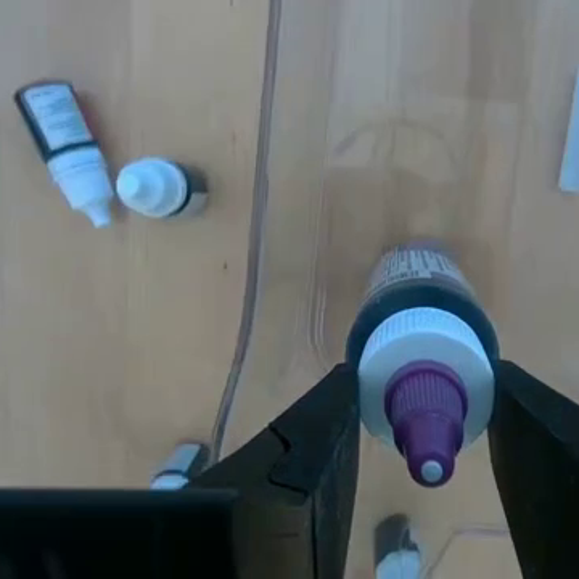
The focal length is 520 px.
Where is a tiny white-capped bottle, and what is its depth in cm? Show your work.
Pixel: (45, 98)
Edge pixels: (47, 165), (95, 142)
Size in the image = √((95 − 47)² + (165 − 142)²) = 53 px
Real size ≈ 1.7 cm
Depth = focal length × real size / size in the image = 520 × 1.7 / 53 = 16.7 cm
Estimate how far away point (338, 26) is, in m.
0.182
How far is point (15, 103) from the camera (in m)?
0.183
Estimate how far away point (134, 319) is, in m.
0.197
